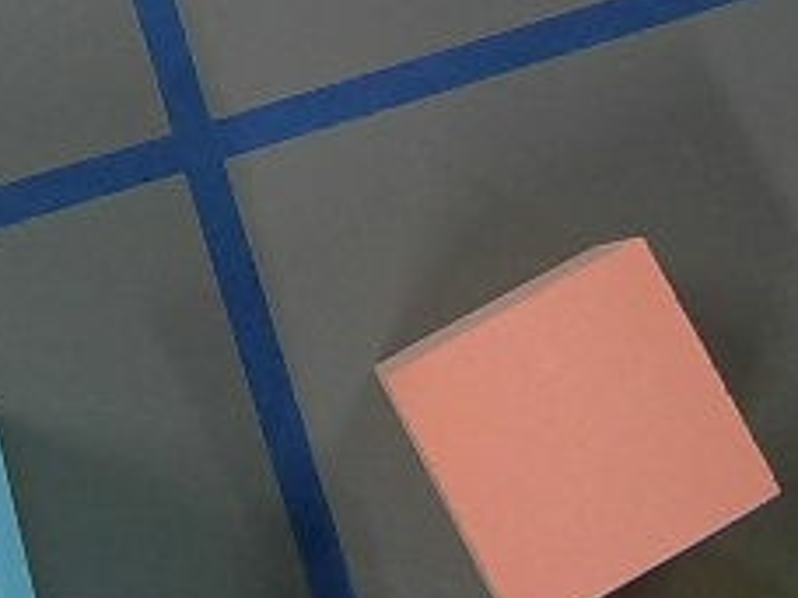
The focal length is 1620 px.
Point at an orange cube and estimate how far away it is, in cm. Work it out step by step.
Location: (568, 414)
Endpoints: (505, 299), (651, 566)
Span in the image = √((651 − 505)² + (566 − 299)²) = 304 px
True span ≈ 6.2 cm
Depth = focal length × true span ÷ span in the image = 1620 × 6.2 ÷ 304 = 33.0 cm
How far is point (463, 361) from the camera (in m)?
0.337
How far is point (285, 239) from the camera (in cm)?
39.7
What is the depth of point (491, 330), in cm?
33.7
